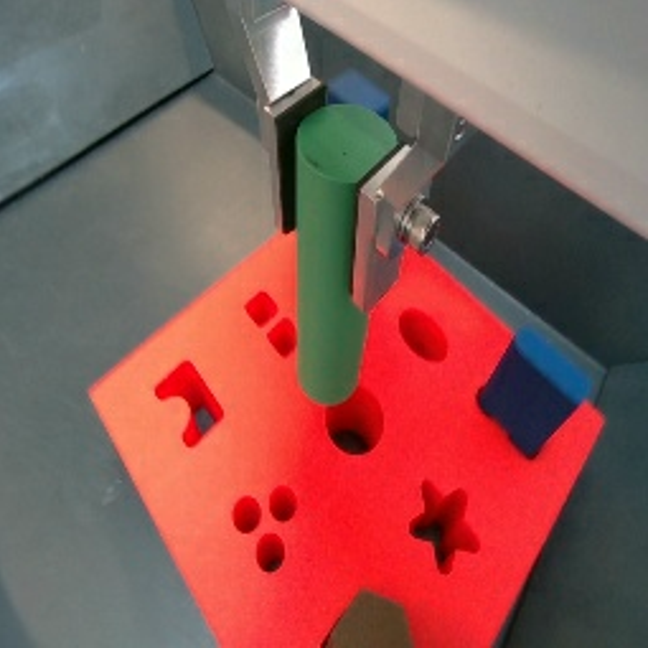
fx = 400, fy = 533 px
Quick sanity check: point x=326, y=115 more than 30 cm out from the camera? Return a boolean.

False

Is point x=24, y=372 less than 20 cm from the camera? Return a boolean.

False

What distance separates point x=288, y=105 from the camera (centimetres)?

About 13.4 cm.

